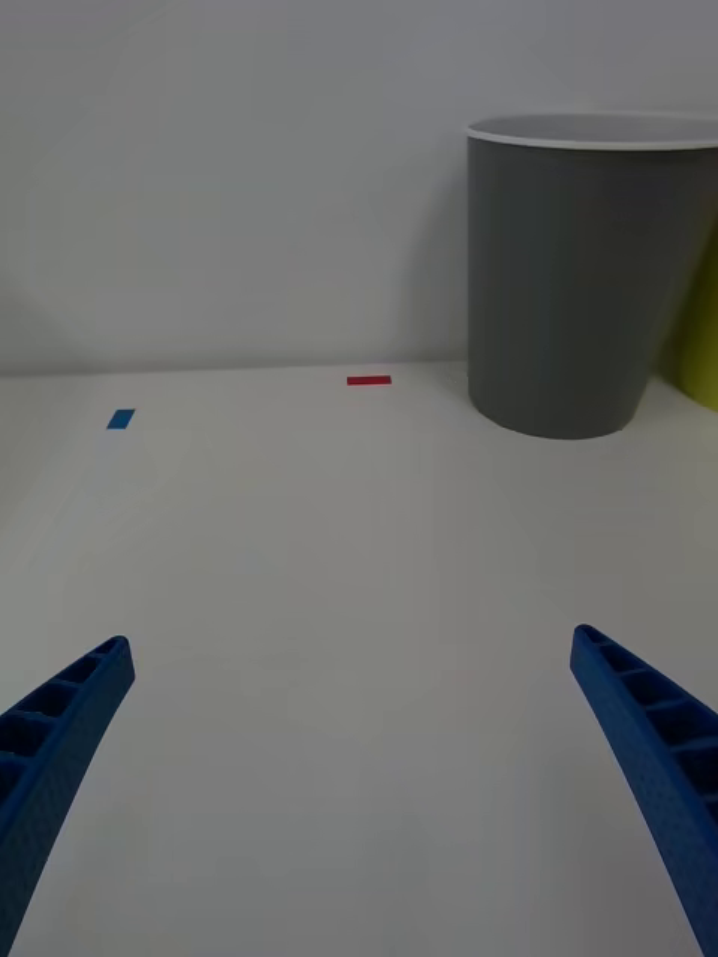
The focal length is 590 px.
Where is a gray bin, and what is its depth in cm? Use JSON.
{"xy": [584, 284], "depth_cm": 42.0}
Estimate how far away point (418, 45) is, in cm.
47.5
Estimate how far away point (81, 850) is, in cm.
25.4
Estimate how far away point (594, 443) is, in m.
0.508
